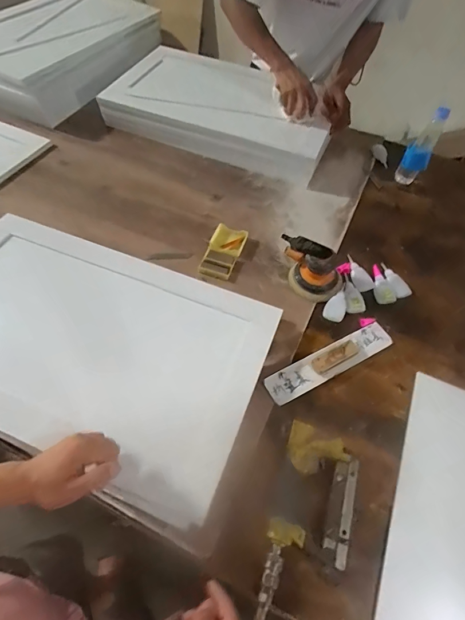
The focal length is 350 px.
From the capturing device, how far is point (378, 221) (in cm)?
95.0

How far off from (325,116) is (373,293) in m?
0.664

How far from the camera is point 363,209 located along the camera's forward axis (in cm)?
97.8

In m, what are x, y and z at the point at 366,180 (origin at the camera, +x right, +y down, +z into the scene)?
(0.406, -0.394, 1.057)

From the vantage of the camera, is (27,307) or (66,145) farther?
(66,145)

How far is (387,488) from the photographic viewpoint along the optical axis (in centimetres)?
55.2

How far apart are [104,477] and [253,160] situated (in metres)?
0.931

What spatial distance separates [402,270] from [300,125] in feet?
1.802

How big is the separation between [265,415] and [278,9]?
48.93 inches

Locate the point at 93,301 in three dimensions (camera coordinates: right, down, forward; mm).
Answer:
(-300, -19, 749)

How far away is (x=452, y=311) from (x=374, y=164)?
1.852 feet

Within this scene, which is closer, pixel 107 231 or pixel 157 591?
pixel 107 231

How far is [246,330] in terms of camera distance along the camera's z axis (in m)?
0.670

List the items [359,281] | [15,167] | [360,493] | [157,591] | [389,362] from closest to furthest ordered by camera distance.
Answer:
[360,493], [389,362], [359,281], [15,167], [157,591]

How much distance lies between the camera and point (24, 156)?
38.76 inches

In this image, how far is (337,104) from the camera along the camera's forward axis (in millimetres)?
1018

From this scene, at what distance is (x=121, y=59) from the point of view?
129.3 cm

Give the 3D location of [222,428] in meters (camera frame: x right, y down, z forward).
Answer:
(-0.016, 0.189, 0.553)

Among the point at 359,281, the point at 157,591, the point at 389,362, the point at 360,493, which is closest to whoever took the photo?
the point at 360,493

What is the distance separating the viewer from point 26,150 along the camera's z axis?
96.5 cm

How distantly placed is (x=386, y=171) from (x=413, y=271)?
15.69 inches

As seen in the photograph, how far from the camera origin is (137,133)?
1.014 metres

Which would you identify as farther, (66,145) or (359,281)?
(66,145)
